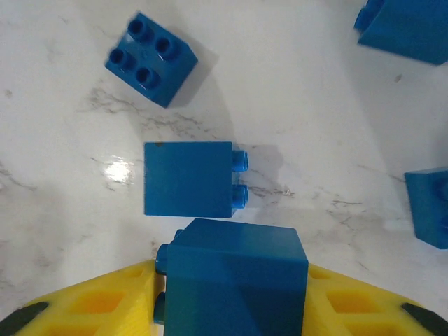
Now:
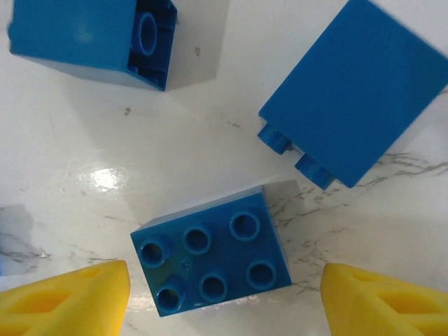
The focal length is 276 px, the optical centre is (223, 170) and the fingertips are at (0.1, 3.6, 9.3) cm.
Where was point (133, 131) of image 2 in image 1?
[400, 96]
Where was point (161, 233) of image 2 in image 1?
out of view
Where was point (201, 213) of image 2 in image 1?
out of view
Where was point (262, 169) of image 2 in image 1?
out of view
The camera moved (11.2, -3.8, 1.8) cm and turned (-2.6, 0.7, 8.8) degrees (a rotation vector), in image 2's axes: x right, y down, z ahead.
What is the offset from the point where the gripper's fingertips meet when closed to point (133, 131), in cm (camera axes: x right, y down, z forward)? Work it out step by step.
Same point in image 1: (400, 96)
Lens distortion: small
With the camera's turn undone = (400, 96) rotated by (2.6, -0.7, -8.8) degrees = (384, 57)
Disparity in x = 384 − 133 = 251 px
Pixels from centre = 384 − 223 = 161 px
Depth = (focal length × move right − pixels from centre × move ahead) ÷ disparity = (276 × 11.2 − 161 × 1.8) ÷ 251 = (3091.2 − 289.8) ÷ 251 = 2801.4 ÷ 251 = 11.2 cm
Right of the camera = (x − centre x) × depth ÷ focal length = (133 − 223) × 11.2 ÷ 276 = -3.7 cm
Down from the camera = (y − centre y) × depth ÷ focal length = (131 − 170) × 11.2 ÷ 276 = -1.6 cm
From the fingertips = (right, down, depth) − fingertips = (-3.7, -1.6, 11.2) − (0.1, 3.6, 9.3) = (-3.8, -5.2, 1.9) cm
Is that point where the fingertips would close? no
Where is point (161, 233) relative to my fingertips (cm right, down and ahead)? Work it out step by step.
Same point in image 1: out of view, so can't triangulate
Depth ≈ 9.1 cm
Right of the camera = (x − centre x) × depth ÷ focal length = (161 − 223) × 9.1 ÷ 276 = -2.0 cm
Down from the camera = (y − centre y) × depth ÷ focal length = (233 − 170) × 9.1 ÷ 276 = 2.1 cm
From the fingertips = (right, down, depth) − fingertips = (-2.0, 2.1, 9.1) − (0.1, 3.6, 9.3) = (-2.1, -1.5, -0.2) cm
Is that point where the fingertips would close? maybe
